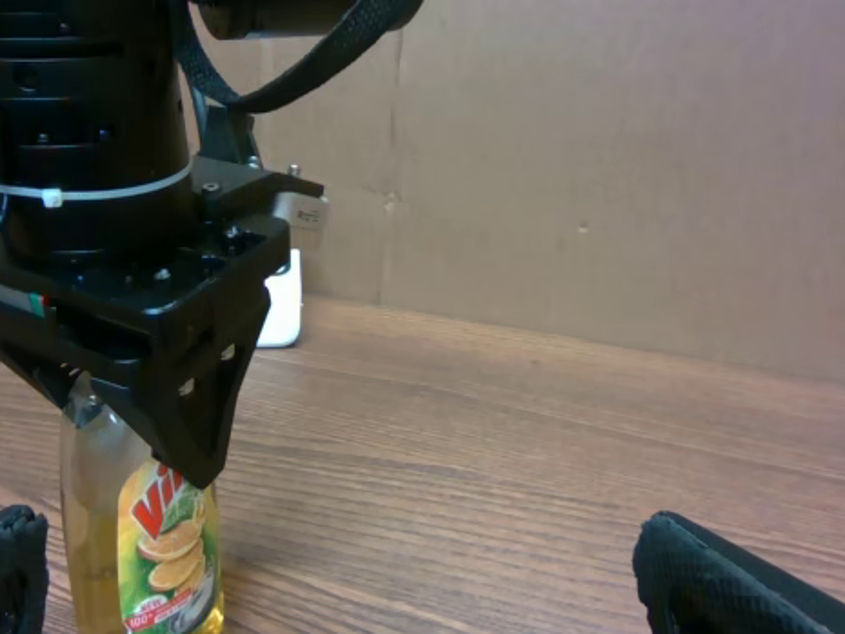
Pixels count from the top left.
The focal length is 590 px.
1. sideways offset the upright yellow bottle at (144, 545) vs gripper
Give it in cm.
left 8.0 centimeters
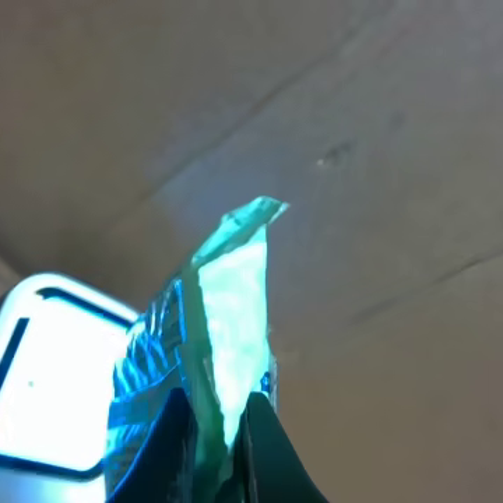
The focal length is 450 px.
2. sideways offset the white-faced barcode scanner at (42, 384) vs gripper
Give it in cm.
left 9.0 centimeters
